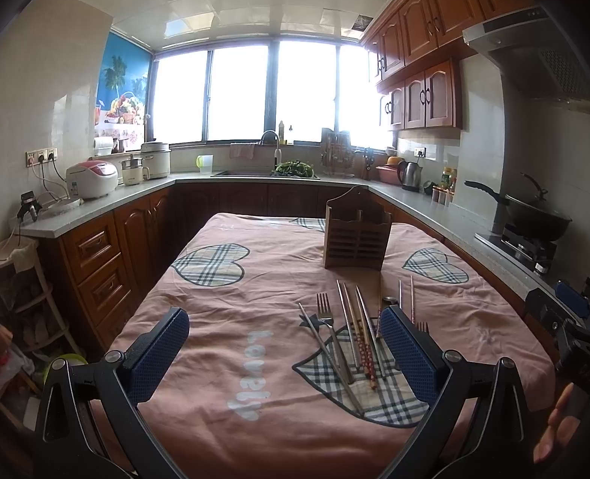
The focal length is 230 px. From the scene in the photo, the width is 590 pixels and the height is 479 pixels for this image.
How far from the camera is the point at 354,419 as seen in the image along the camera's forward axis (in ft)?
0.616

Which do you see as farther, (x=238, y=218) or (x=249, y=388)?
(x=238, y=218)

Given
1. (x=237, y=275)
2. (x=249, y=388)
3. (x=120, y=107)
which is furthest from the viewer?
(x=120, y=107)

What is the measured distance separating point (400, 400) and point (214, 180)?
1593 millimetres

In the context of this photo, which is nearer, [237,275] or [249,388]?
[249,388]

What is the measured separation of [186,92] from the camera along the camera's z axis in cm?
187.0

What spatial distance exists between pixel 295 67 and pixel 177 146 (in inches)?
56.69

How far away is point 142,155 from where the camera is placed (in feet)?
4.658

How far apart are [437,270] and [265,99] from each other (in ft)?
7.053

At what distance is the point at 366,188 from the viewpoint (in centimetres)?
155.6

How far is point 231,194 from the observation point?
1.564 metres

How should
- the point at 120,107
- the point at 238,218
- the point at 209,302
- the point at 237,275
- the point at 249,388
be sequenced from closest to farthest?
1. the point at 249,388
2. the point at 209,302
3. the point at 237,275
4. the point at 238,218
5. the point at 120,107

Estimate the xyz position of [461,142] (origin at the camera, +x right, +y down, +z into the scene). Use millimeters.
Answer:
(888, -508, 912)

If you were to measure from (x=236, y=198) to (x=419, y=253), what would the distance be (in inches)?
50.43

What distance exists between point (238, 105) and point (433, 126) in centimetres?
178.6

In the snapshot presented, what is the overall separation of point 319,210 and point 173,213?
41.93 inches

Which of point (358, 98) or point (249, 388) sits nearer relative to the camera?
point (249, 388)

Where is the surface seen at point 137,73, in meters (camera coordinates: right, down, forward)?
(-1.532, -1.666, 1.445)

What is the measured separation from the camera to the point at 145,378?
59 mm

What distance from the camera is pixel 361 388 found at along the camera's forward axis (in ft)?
0.766

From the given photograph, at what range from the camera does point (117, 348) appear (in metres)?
0.232

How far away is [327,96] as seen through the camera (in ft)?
6.511

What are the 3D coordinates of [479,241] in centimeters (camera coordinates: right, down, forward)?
(64.0, 0.4, 61.4)
